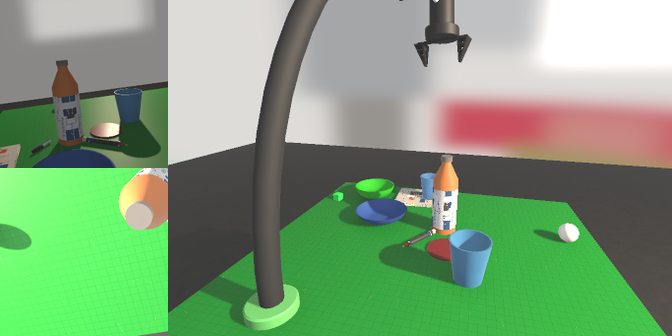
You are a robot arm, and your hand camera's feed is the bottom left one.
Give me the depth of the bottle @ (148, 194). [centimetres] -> Approximately 38.3 cm.
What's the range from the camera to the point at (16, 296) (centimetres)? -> Approximately 71.5 cm.
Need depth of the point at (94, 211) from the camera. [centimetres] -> 60.1 cm, roughly.
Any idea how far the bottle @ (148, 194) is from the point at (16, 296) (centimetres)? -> I get 42.4 cm.
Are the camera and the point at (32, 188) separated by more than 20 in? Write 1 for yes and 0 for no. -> 1
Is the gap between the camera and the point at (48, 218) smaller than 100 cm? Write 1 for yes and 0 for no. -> 1
